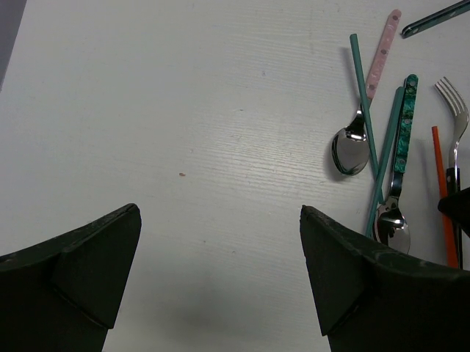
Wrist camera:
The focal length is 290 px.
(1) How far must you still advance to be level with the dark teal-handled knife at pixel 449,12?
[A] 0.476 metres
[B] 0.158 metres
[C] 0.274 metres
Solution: [C] 0.274 metres
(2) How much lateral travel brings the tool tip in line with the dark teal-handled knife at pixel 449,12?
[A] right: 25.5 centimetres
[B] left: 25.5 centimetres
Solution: [A] right: 25.5 centimetres
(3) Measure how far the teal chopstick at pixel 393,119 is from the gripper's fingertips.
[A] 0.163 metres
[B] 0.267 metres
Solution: [B] 0.267 metres
